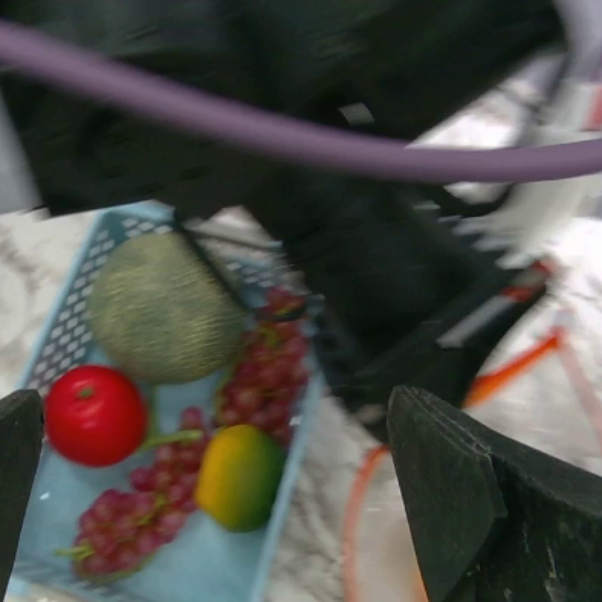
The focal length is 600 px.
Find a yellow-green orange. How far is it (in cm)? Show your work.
Location: (242, 472)
Opposite edges: (225, 527), (254, 427)
Span in the image = √((254 - 225)² + (527 - 427)²) = 104 px
Real span ≈ 7.1 cm
Distance from the camera = focal length × real span / span in the image = 600 × 7.1 / 104 = 41.0 cm
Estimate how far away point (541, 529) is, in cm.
7.6
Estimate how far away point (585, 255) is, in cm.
53.1
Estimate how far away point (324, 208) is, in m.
0.213
